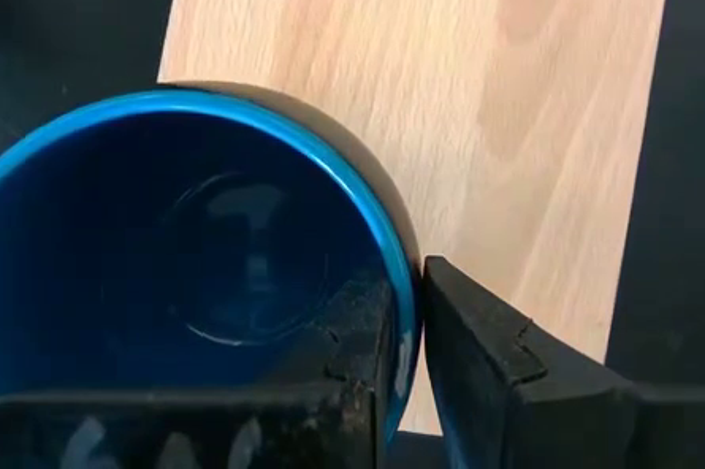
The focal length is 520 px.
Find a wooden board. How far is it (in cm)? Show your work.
Position in the image: (483, 87)
Endpoints: (164, 51), (642, 130)
Size in pixels = sqrt((642 - 164)**2 + (130 - 51)**2) = 484 px
True size ~ 18.8 cm
Depth = focal length * true size / size in pixels = 520 * 18.8 / 484 = 20.2 cm
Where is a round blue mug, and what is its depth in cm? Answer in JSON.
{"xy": [165, 287], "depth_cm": 14.3}
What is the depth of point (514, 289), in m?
0.203
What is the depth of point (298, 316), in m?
0.148
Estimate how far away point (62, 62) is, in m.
0.230
